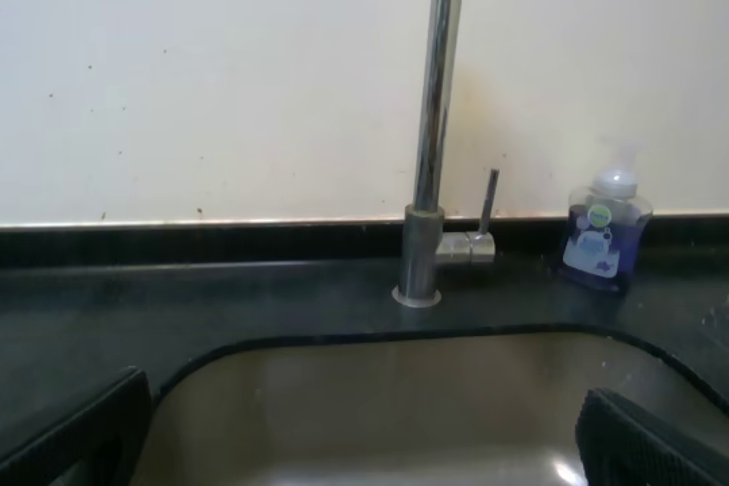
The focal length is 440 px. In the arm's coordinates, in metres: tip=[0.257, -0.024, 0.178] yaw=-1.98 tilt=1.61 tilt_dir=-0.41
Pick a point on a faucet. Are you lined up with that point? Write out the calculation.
Faucet: at (436, 149)
Going straight down, the gripper lands: below the picture
Offset right in the picture ≈ 0.059 m
Offset up in the picture ≈ 0.310 m
Picture right, in the arm's axes = (cos(yaw), sin(yaw)) = (cos(-1.98), sin(-1.98)) = (-0.398, -0.917)
Picture up, in the arm's axes = (-sin(yaw), cos(yaw)) = (0.917, -0.398)
Move = offset right × picture right + offset up × picture up = 0.059 × (-0.398, -0.917) + 0.310 × (0.917, -0.398) = (0.261, -0.177) m
Target = tip + move = (0.257, -0.024) + (0.261, -0.177) = (0.518, -0.201) m
Length of the move = √(0.261² + (-0.177)²) = 0.315 m
Lined up (within 0.02 m)? 0.315 ≥ 0.02, so no
